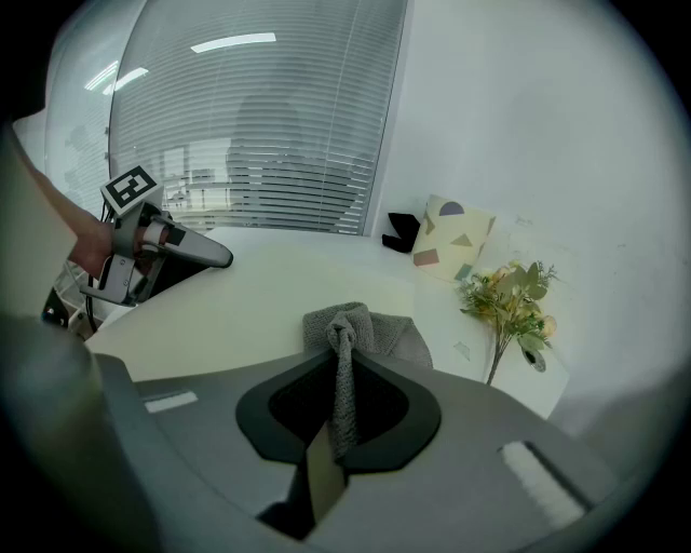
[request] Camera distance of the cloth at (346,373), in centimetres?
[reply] 9.2 cm or so.
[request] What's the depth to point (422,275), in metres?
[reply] It's 0.372 m away.
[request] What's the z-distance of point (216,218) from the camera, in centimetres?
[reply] About 47.2 cm from the camera.
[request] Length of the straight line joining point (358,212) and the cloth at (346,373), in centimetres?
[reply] Around 53.4 cm.
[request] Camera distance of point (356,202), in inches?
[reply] Close to 21.0 in.
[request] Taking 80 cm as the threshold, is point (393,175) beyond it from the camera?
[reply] No
